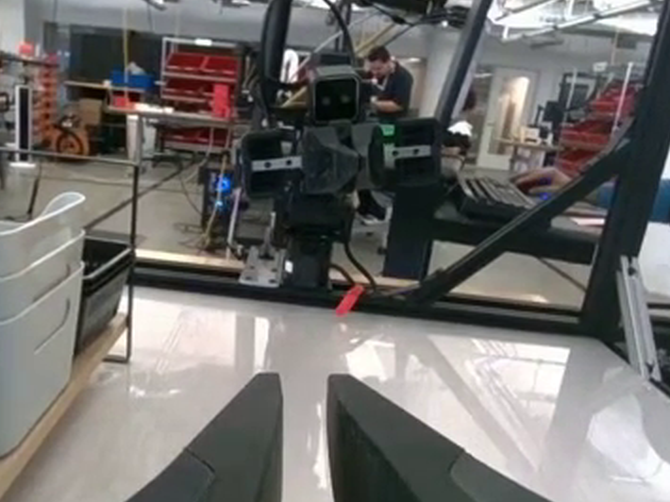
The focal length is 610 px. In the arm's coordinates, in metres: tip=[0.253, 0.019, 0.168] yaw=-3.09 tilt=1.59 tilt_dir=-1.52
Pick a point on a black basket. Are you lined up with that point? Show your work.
Black basket: at (108, 257)
Spot straight below the gripper: below the picture
Gap right in the picture ≈ -0.119 m
Gap up in the picture ≈ 0.388 m
Picture right, in the arm's axes = (cos(yaw), sin(yaw)) = (cos(-3.09), sin(-3.09)) = (-0.999, -0.052)
Picture up, in the arm's axes = (-sin(yaw), cos(yaw)) = (0.052, -0.999)
Move = gap right × picture right + gap up × picture up = -0.119 × (-0.999, -0.052) + 0.388 × (0.052, -0.999) = (0.139, -0.381) m
Goal = tip + move = (0.253, 0.019) + (0.139, -0.381) = (0.392, -0.362) m
Length of the move = √(0.139² + (-0.381)²) = 0.406 m
Lined up (within 0.02 m)? 0.406 ≥ 0.02, so no
